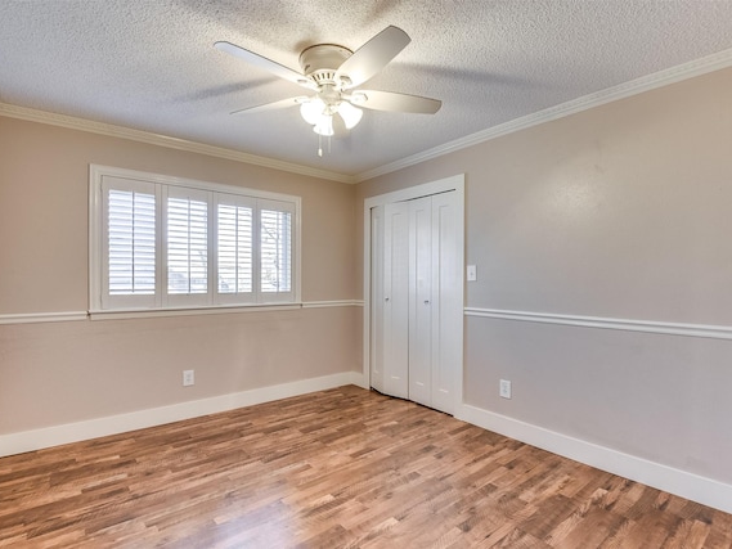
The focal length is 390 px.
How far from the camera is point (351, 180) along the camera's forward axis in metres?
4.35

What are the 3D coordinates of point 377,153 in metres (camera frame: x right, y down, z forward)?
(0.10, -1.09, 3.54)

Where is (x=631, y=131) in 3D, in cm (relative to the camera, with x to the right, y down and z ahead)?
(156, -84, 233)

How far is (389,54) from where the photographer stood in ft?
5.15

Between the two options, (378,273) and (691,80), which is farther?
(378,273)

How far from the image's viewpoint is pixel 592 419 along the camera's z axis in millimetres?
2482

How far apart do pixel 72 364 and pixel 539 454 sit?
3288 millimetres

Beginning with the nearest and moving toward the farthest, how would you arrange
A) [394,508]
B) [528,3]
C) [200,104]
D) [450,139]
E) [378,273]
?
[528,3] → [394,508] → [200,104] → [450,139] → [378,273]

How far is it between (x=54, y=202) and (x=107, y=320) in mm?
897

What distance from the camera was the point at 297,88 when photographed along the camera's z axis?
235cm

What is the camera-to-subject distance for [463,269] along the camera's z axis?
322 centimetres

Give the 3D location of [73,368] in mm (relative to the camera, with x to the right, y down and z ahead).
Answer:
(-2075, 667, 2765)

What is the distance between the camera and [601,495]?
2.14 meters

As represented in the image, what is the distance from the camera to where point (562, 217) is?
8.64ft

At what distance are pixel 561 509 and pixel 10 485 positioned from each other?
2.99 meters

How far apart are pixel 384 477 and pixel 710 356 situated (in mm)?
1869

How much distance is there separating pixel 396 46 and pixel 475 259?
195 centimetres

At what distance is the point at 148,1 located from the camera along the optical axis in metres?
1.59

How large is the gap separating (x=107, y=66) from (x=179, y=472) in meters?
2.34

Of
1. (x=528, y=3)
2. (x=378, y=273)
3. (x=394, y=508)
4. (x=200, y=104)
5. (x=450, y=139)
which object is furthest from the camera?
(x=378, y=273)

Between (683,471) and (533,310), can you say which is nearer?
(683,471)

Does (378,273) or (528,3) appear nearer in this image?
(528,3)

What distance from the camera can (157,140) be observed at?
3090 mm
